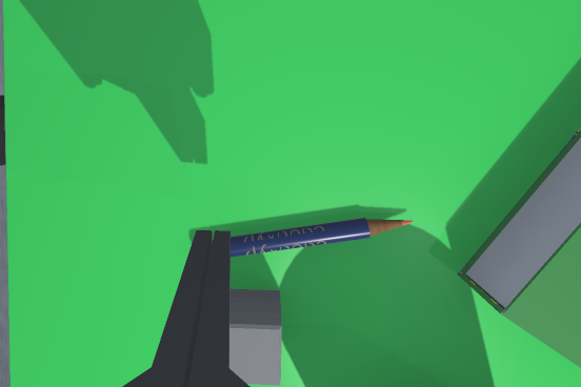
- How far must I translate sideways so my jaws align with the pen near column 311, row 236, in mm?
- Around 37 millimetres to the right.
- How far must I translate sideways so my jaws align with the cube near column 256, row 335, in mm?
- Around 14 millimetres to the right.
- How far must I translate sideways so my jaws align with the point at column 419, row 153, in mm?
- Around 83 millimetres to the right.
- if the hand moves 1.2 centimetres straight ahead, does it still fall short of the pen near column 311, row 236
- Yes
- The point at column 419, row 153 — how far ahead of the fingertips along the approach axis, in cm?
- 3.7 centimetres from the fingertips.
